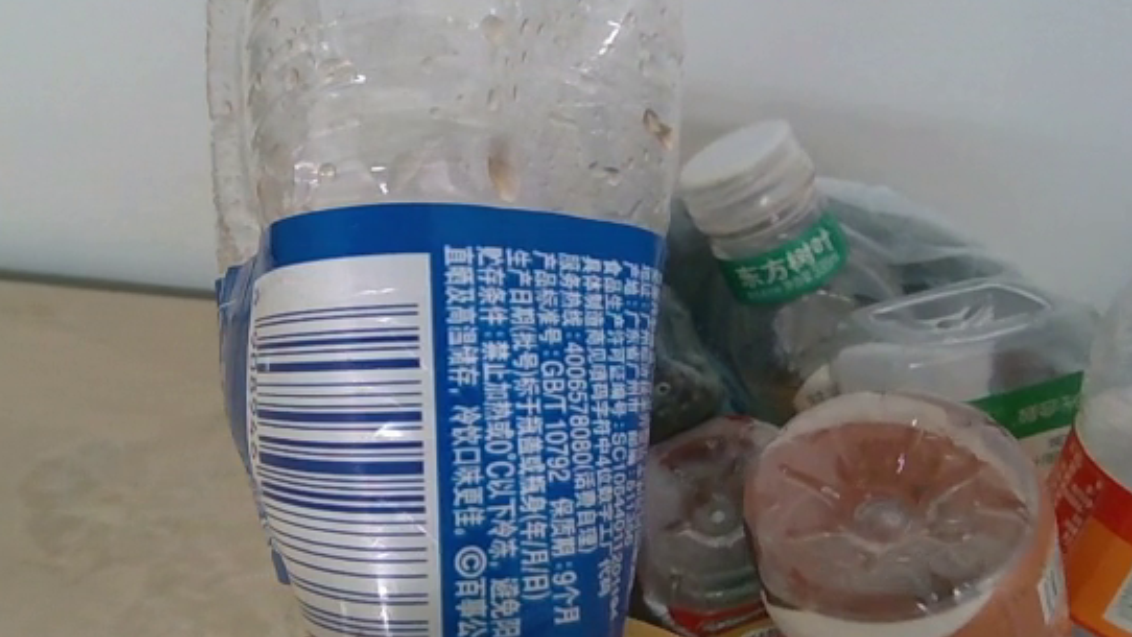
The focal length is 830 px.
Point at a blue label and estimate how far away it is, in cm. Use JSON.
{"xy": [437, 368], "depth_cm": 6.0}
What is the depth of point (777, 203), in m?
0.261
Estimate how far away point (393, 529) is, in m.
0.060
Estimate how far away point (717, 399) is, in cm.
25.8
